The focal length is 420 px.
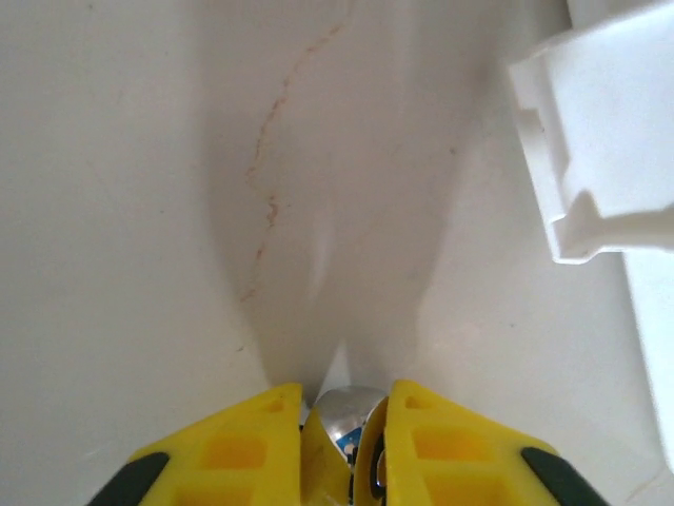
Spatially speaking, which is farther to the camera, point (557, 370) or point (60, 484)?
point (557, 370)

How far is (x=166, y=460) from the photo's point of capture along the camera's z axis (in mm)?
61

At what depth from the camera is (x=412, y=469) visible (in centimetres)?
5.8

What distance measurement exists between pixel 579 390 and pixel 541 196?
6.0 cm

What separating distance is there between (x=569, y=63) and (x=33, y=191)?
109 millimetres

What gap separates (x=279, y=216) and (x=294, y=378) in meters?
0.04

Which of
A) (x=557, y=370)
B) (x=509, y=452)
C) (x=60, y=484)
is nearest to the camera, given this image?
(x=509, y=452)

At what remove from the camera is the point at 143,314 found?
83mm

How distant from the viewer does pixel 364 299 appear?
9.5 centimetres

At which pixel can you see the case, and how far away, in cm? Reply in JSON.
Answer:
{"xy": [600, 138], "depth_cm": 9.0}

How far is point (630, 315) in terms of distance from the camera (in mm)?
118

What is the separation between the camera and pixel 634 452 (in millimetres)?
130

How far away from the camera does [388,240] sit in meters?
0.09

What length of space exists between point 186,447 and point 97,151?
0.05m

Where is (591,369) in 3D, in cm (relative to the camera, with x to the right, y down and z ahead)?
(7.3, 3.4, 11.8)

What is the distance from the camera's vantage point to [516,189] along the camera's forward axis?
100mm

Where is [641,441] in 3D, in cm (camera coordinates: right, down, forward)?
(9.7, 6.0, 13.0)

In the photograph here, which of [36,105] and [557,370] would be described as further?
[557,370]
